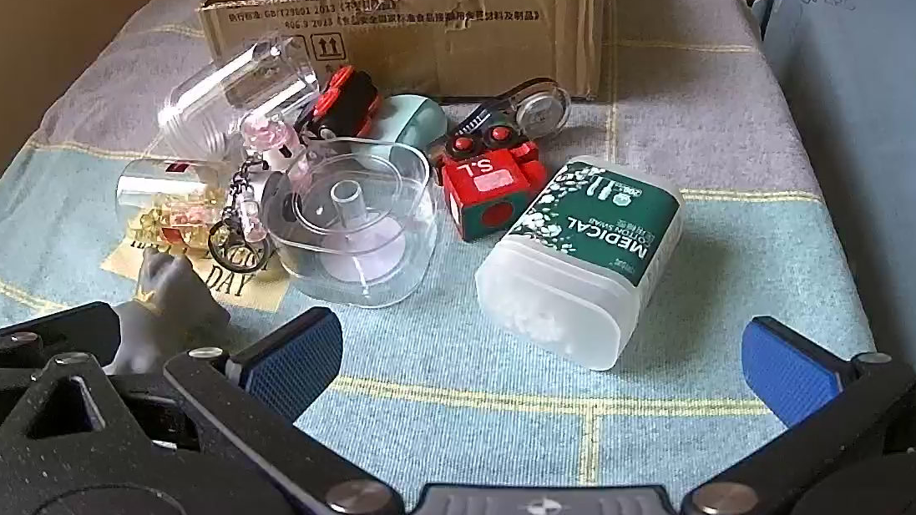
**To drag the tape dispenser away from the grey figurine keychain, should I pull it leftward in the picture?**
no

**Suppose you list the objects from nearest to farthest relative to the camera. Is the grey figurine keychain listed earlier than the tape dispenser?**
yes

**If this photo were rotated 90 degrees counterclockwise, would the grey figurine keychain end up nearer the top or bottom?**
bottom

**If a scanner read the photo column by column starting from the right, which would it reach first: the tape dispenser or the black-and-red toy located at x=344, y=102?**
the tape dispenser

